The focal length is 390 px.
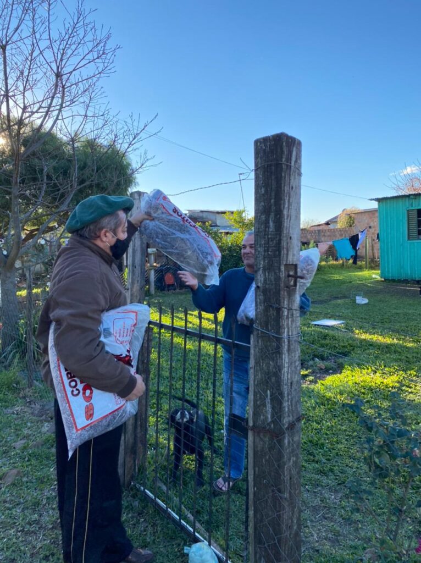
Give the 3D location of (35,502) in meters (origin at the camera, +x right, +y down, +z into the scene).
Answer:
(-1.22, 1.55, 2.75)

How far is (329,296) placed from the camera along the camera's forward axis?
37.7ft

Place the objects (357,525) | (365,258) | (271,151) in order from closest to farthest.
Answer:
(271,151) < (357,525) < (365,258)

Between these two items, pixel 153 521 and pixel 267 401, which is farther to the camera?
pixel 153 521

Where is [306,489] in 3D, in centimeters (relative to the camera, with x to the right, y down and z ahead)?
(69, 149, 282)

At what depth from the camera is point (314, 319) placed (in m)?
8.27

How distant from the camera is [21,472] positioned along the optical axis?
310 centimetres

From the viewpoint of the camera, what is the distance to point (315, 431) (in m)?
3.54

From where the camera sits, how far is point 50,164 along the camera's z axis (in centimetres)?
598

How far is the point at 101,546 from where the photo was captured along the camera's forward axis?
198cm

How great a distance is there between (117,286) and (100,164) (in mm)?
5825

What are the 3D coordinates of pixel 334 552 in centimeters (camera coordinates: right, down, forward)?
(71, 155, 225)

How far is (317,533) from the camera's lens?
241cm

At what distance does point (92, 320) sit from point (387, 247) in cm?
1517

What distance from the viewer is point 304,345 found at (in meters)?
6.14

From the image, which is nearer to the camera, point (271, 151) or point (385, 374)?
point (271, 151)

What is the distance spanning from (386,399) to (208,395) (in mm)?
1868

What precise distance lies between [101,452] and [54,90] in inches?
183

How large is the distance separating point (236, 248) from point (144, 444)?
1179cm

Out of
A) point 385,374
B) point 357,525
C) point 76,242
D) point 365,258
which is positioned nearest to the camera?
point 76,242

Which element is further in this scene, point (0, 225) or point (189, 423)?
point (0, 225)

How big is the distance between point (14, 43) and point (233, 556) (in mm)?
5646

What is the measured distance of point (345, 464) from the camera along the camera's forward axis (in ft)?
10.1
